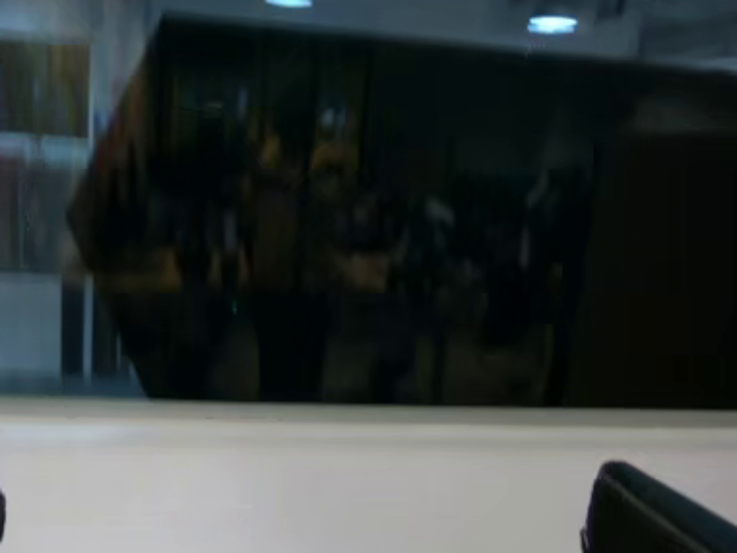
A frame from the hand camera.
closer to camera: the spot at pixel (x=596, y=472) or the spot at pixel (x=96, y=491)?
spot at pixel (x=96, y=491)
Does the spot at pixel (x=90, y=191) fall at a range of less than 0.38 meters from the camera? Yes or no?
no
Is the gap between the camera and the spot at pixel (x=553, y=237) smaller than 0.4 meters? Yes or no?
no
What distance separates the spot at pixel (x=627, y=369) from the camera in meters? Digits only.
0.850
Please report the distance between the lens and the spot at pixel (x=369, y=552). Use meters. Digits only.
0.784
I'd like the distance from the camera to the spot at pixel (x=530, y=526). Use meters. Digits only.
0.828
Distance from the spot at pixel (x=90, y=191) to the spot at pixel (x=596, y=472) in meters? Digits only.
0.697
